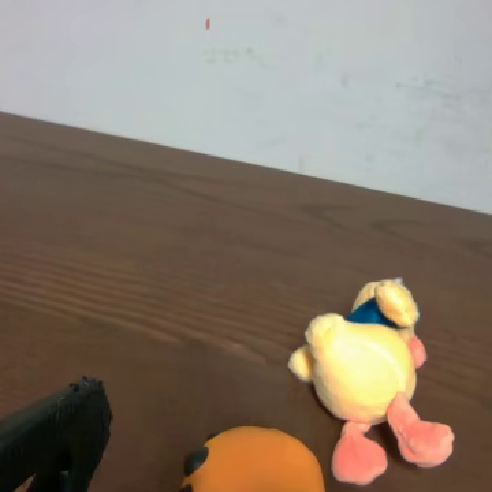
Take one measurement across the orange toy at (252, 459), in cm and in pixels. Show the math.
Real size ≈ 6.0 cm
Opposite edges: (186, 459), (316, 459)
Apparent size = 316 - 186 = 130 px
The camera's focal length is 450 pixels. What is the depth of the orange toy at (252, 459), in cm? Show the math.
Distance = focal length * real size / apparent size = 450 * 6.0 / 130 = 20.8 cm
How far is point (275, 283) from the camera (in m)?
0.401
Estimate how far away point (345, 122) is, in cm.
56.2
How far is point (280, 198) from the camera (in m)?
0.542
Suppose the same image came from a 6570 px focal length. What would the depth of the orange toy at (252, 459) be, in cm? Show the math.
Distance = focal length * real size / apparent size = 6570 * 6.0 / 130 = 303.2 cm
